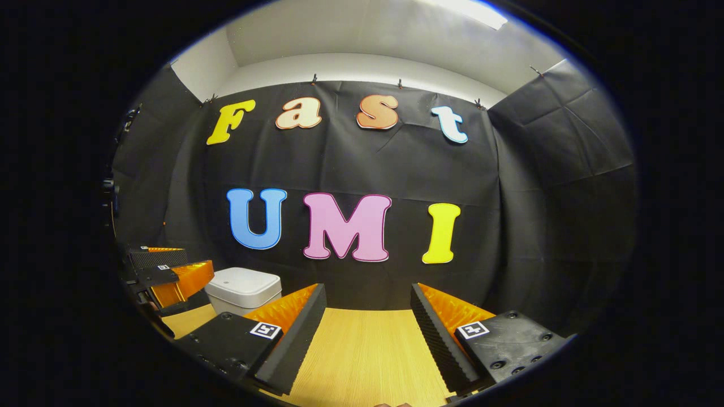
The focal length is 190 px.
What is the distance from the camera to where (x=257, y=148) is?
70.8cm

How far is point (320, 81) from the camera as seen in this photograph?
0.750 m

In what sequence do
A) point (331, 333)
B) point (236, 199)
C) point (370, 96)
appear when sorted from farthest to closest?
point (370, 96), point (236, 199), point (331, 333)

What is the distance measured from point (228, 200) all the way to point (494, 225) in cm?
135.7

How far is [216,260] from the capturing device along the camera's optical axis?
0.667 metres

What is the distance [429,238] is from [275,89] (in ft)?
4.094

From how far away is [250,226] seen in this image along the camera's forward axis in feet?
2.322

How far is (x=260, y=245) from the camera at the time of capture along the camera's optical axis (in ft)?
2.338

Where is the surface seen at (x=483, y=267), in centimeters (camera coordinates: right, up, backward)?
(63.7, -35.4, -75.1)

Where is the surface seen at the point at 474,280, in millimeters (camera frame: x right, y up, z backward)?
(593, -433, -750)

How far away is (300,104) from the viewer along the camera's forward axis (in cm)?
73.9

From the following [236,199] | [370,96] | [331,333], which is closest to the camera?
[331,333]

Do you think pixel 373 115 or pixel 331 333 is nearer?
pixel 331 333

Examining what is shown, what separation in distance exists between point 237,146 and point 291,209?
0.503 meters

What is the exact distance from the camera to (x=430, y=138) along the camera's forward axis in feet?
2.473

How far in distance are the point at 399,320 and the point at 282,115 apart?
126.9 centimetres

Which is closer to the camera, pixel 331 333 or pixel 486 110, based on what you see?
pixel 331 333

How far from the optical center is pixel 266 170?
711 millimetres

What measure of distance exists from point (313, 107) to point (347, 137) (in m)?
0.277

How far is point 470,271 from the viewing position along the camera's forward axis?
75.0 cm

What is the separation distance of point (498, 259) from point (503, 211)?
0.301 m

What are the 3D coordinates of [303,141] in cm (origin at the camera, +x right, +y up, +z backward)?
(-27.5, 34.9, -72.5)
